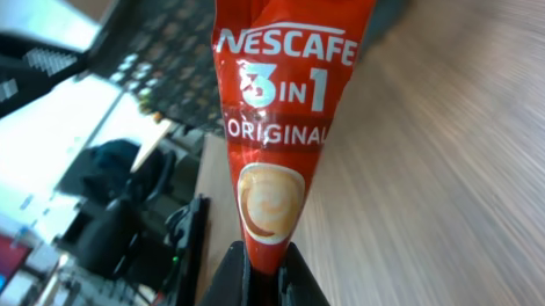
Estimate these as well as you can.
Prompt: What does the beige label at (270,184) measure across? [inches]
Response: about 0.5 inches

Prompt: distance from camera to the beige label at (270,184)? [inches]
Response: about 3.0 inches

